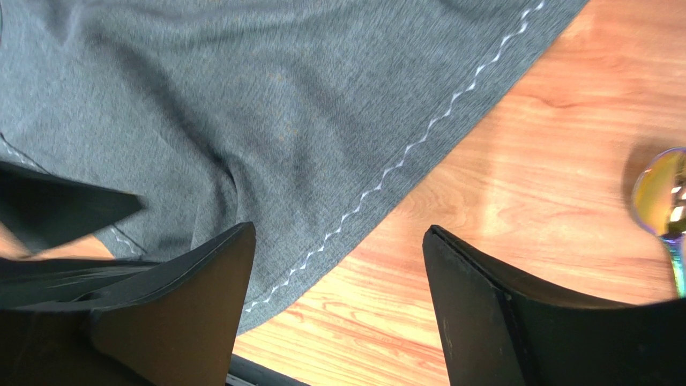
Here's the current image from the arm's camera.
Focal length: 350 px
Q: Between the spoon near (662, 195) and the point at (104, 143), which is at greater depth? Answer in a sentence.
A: It's the point at (104, 143).
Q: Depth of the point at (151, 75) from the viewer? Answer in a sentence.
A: Its depth is about 31.3 centimetres.
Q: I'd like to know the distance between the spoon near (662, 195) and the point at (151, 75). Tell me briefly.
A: About 38.3 centimetres apart.
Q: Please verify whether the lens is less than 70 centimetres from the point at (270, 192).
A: yes
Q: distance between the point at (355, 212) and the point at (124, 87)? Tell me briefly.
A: 25.3 centimetres
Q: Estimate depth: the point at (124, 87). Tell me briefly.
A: 32.5 centimetres or so.
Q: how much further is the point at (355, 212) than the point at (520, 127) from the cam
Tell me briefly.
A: About 4.2 centimetres.
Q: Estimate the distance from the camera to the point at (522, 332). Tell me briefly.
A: 6.8 centimetres from the camera.
